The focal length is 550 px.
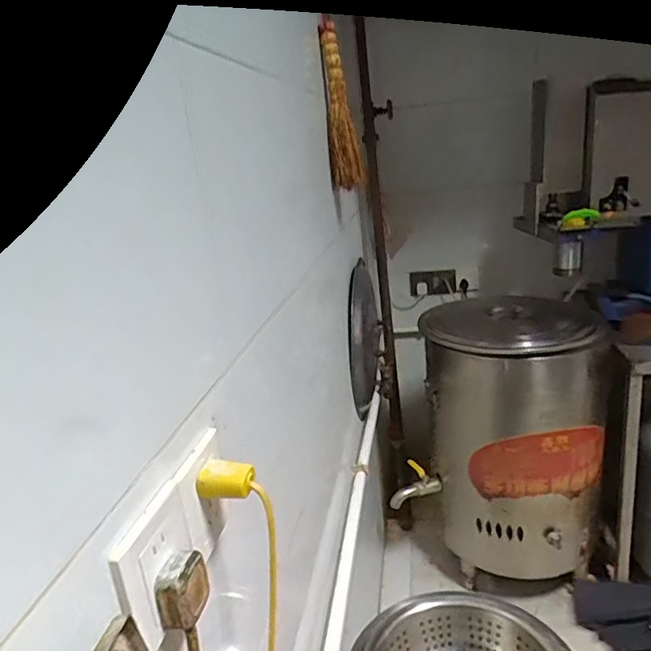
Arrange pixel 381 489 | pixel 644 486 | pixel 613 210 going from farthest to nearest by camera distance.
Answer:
pixel 381 489, pixel 613 210, pixel 644 486

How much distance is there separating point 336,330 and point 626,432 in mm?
842

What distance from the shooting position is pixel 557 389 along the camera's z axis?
1.41 meters

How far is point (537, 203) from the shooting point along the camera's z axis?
1.76 m

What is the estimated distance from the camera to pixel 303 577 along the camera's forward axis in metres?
0.95

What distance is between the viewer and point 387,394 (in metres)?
1.71

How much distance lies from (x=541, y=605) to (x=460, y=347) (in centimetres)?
83.2

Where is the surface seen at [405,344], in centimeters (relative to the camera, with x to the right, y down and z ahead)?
(31.8, 7.4, 218.2)

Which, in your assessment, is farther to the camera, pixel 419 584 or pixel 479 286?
pixel 479 286

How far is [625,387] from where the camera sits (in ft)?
4.68

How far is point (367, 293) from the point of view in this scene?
1627 millimetres

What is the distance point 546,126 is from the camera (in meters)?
1.67

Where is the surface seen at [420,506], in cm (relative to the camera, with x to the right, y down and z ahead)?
(33.2, 63.4, 192.9)

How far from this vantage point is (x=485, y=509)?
153.8 centimetres

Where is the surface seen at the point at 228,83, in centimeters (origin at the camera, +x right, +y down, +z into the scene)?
(-15.6, -38.9, 88.6)

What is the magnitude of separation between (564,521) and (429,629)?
0.70m

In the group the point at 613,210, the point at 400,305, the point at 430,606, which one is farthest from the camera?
the point at 400,305

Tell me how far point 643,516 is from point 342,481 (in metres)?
0.88

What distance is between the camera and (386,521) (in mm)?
1973

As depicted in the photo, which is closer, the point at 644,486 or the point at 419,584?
the point at 644,486

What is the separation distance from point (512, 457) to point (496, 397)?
0.16 meters

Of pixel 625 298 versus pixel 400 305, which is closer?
pixel 625 298

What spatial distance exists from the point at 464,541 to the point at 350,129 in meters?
1.18
